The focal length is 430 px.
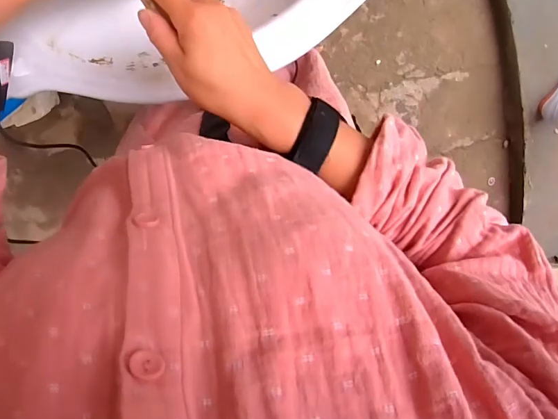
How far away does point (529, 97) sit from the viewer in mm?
1098

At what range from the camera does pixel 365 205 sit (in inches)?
11.59

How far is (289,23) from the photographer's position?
40.8cm

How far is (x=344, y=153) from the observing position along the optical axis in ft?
0.997

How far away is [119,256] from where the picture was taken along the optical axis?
0.684 feet

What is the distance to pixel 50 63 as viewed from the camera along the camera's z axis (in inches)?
16.52

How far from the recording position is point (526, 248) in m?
0.275

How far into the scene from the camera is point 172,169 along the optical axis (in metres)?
0.272

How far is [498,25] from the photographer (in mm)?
1043

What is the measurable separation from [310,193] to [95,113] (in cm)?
119.9

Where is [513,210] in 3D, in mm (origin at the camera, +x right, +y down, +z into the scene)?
(854, 30, 1361)

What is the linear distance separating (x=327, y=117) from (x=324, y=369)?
18.6cm

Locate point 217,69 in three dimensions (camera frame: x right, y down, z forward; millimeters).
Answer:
(-41, -98, 286)

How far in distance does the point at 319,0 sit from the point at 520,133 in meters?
1.062

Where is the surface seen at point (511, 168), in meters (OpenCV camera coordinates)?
(0.814, -0.108, 1.306)
